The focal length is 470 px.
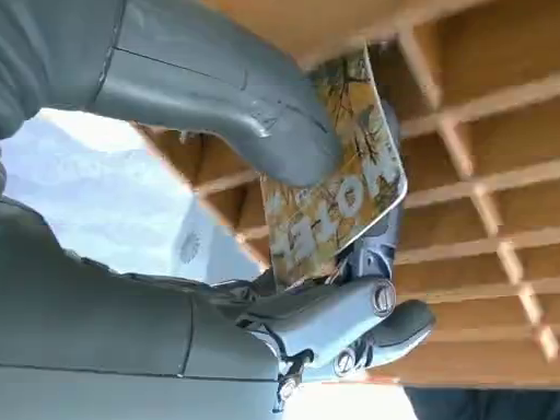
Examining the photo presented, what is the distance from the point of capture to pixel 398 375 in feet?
0.840

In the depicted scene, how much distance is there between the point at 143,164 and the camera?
7.291 ft

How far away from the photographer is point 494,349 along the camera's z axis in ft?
0.754

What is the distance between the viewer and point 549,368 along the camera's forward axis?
0.700 feet
